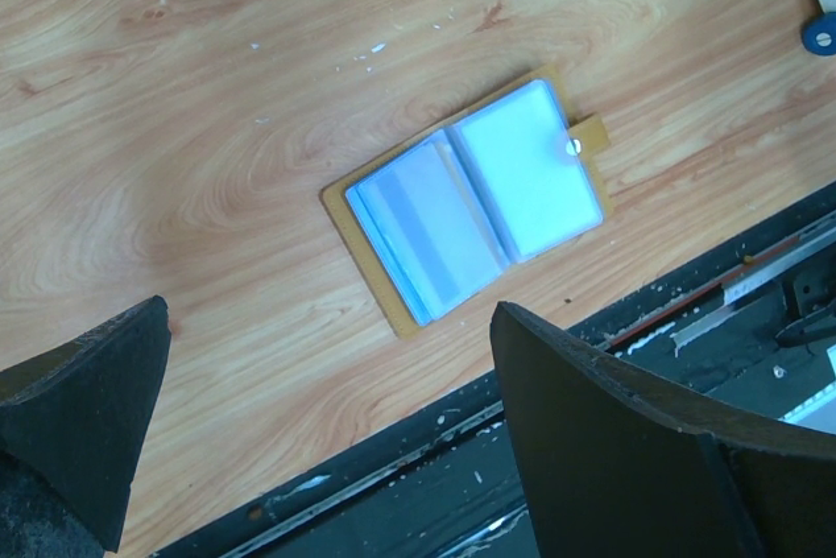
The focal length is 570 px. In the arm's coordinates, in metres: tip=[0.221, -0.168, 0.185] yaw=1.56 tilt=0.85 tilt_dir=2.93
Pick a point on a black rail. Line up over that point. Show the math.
Black rail: pixel (398, 468)
Going straight down, the gripper lands at: (258, 256)
Error right in the picture: about 0.091 m
Error up in the picture: about -0.137 m
Picture right, in the arm's axes = (cos(yaw), sin(yaw)) = (cos(1.56), sin(1.56)) = (0.011, 1.000)
Picture up, in the arm's axes = (-sin(yaw), cos(yaw)) = (-1.000, 0.011)
Move = error right * picture right + error up * picture up = 0.091 * (0.011, 1.000) + (-0.137) * (-1.000, 0.011) = (0.138, 0.089) m
Target = tip + move = (0.221, -0.168) + (0.138, 0.089) = (0.359, -0.079) m
Length of the move = sqrt(0.138^2 + 0.089^2) = 0.164 m
Lined up already (within 0.02 m)? 0.164 >= 0.02, so no
